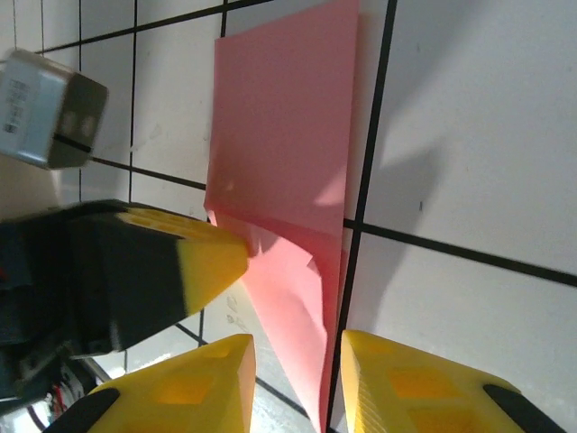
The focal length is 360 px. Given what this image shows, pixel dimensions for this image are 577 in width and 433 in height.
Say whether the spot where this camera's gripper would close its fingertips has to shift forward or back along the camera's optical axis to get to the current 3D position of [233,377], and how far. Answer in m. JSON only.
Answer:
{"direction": "back", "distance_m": 0.024}

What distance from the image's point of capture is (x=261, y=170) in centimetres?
18.5

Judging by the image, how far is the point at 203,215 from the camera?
0.220 m

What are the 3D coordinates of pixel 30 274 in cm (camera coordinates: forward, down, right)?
(12.9, 2.0, -9.4)

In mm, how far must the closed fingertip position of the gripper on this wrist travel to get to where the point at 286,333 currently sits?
88

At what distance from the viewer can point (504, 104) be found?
0.373ft

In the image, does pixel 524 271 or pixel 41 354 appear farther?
pixel 41 354

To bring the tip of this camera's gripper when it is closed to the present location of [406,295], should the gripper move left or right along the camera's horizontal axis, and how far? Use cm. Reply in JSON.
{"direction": "right", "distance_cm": 4.4}

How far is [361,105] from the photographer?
0.146 metres

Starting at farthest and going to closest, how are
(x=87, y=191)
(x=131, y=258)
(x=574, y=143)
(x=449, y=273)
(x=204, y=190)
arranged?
(x=87, y=191) → (x=204, y=190) → (x=131, y=258) → (x=449, y=273) → (x=574, y=143)

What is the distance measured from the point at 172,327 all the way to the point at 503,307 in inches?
8.27

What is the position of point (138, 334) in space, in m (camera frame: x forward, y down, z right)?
(0.155, 0.050, -0.066)

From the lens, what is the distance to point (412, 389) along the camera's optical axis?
7.1 centimetres

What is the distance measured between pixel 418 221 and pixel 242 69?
12.1 cm

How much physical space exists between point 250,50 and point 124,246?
116 millimetres

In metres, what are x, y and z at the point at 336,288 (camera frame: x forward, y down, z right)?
(0.159, 0.030, 0.022)

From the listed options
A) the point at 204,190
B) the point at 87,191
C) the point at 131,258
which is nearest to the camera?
the point at 131,258

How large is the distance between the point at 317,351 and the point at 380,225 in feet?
0.216

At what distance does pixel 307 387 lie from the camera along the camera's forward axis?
17.6 centimetres

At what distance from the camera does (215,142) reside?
0.206 m

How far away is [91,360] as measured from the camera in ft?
1.194

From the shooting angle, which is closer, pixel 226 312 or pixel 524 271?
pixel 524 271

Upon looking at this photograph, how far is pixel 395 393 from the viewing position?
2.47 inches

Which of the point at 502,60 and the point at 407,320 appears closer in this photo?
the point at 502,60

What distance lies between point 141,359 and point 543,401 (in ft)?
0.895

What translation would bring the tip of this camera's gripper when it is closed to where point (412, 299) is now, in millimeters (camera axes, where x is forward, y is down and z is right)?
(46, -3, 46)

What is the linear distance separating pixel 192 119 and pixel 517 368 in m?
0.203
